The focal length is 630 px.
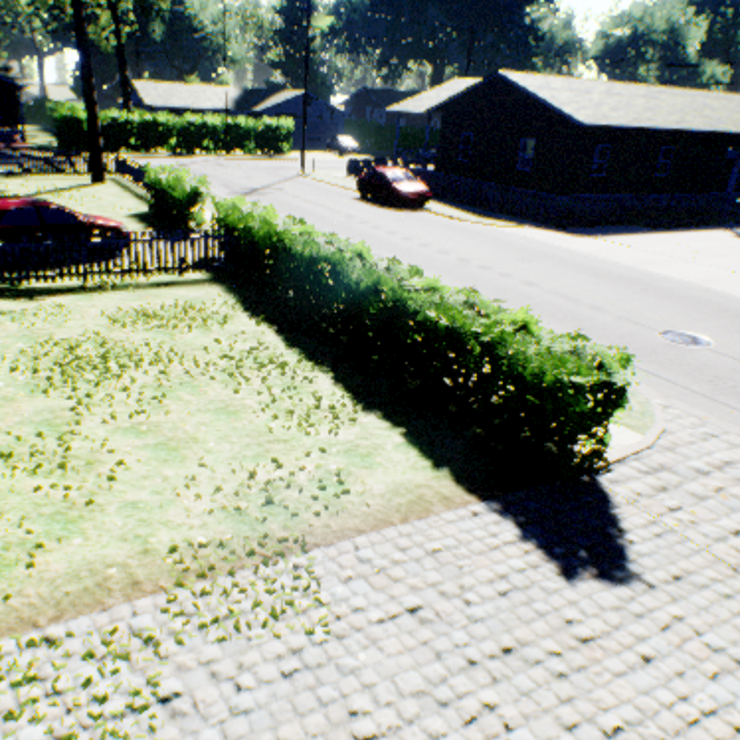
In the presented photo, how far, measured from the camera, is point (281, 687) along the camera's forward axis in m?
5.43

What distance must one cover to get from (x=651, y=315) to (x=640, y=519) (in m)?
10.3

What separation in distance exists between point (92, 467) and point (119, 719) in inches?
157

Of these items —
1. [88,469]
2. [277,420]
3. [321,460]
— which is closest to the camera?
[88,469]

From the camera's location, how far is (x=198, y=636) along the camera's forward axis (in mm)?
5838

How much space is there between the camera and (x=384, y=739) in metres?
5.10

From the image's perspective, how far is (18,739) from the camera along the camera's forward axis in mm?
4713

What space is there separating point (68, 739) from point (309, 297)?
1113 centimetres

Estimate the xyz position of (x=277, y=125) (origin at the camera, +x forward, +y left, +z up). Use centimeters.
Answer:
(5660, 849, 2196)

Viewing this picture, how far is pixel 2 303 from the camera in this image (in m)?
14.1

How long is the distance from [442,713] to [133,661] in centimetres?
273

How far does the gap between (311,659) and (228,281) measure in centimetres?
1302

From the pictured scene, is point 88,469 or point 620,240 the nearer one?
point 88,469

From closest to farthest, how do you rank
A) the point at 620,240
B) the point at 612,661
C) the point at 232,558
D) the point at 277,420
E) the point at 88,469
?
the point at 612,661 → the point at 232,558 → the point at 88,469 → the point at 277,420 → the point at 620,240

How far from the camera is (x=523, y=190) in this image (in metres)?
34.4

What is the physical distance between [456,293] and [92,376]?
6.59 m

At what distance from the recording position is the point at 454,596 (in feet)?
22.0

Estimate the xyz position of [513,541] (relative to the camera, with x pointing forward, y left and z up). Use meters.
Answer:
(7.69, -1.68, -2.04)

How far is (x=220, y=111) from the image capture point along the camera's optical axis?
67636 mm

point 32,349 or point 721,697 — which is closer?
point 721,697

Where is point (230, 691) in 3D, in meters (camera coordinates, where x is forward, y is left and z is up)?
(5.33, 1.21, -2.76)

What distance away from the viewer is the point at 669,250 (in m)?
26.5
